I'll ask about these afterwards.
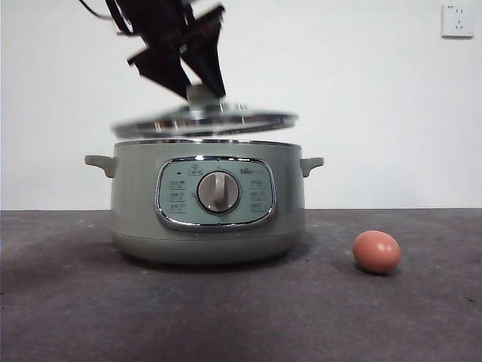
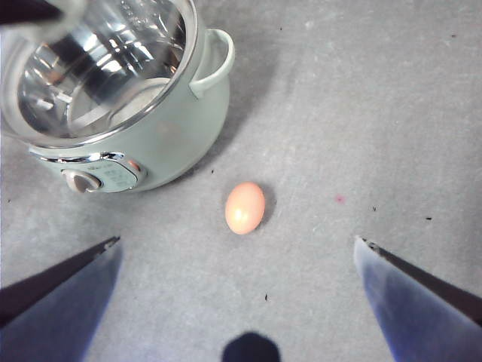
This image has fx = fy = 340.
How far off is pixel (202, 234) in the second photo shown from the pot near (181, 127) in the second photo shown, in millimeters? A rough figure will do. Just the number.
127
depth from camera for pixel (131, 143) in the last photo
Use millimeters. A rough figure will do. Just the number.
329
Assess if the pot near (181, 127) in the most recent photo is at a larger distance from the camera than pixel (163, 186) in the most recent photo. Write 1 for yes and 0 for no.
0
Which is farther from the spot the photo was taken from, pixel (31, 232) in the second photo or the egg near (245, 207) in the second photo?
pixel (31, 232) in the second photo
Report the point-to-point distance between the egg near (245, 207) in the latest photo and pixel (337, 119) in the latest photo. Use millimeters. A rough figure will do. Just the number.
162
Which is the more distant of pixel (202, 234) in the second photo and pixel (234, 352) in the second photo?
pixel (202, 234) in the second photo
